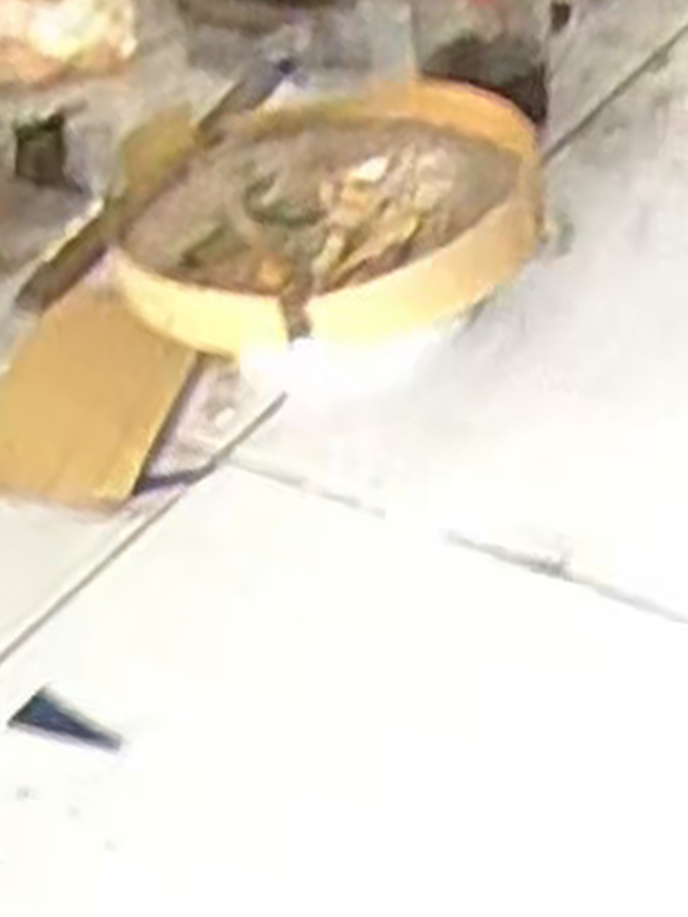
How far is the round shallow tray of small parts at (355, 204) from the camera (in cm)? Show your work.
Edge pixels: (110, 265), (544, 182)
Actual size ~ 19.0 cm
Size in pixels = sqrt((544 - 110)**2 + (265 - 182)**2) = 442 px
Focal length ~ 1730 px
Depth = focal length * actual size / size in pixels = 1730 * 19.0 / 442 = 74.4 cm
